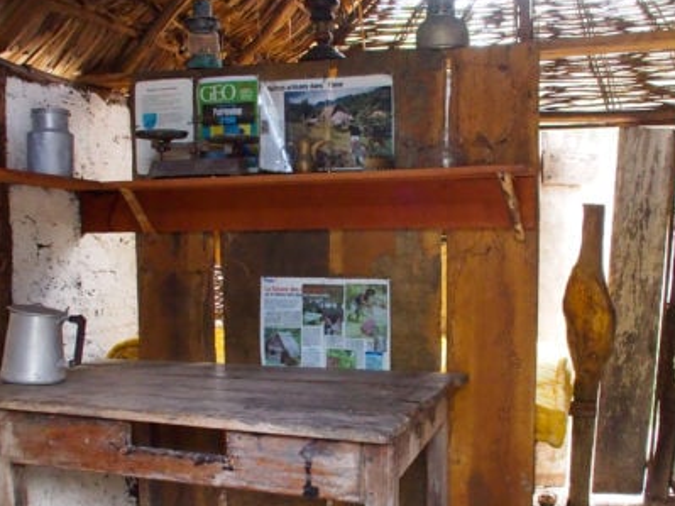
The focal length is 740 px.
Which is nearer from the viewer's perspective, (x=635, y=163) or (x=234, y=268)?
(x=234, y=268)

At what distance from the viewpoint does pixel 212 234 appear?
298 centimetres

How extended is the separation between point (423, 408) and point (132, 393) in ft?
2.86

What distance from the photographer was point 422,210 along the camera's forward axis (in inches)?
106

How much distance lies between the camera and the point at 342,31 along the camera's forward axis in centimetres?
411

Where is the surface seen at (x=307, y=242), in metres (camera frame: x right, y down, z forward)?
(-0.12, -0.04, 2.85)

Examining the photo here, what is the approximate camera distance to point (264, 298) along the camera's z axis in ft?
9.51

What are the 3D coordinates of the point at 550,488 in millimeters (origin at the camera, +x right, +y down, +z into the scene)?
(1271, 1401, 4291)

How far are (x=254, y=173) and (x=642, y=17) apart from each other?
2.38 metres

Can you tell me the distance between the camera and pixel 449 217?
8.71 feet

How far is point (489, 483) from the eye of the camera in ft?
8.72

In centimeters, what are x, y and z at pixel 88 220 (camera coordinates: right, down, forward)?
(-101, -13, 308)

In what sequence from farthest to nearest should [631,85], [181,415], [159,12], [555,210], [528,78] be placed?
[555,210]
[631,85]
[159,12]
[528,78]
[181,415]

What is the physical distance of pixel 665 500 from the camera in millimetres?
4042

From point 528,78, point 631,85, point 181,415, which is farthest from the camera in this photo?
point 631,85

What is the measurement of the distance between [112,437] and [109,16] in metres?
1.65

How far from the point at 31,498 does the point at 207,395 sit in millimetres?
1026

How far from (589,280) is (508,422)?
1.05 meters

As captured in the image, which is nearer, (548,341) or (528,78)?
(528,78)

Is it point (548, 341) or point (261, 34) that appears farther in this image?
point (548, 341)

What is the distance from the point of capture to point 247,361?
2.93 metres

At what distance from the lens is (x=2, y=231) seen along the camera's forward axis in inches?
106

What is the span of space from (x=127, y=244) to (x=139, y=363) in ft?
2.22
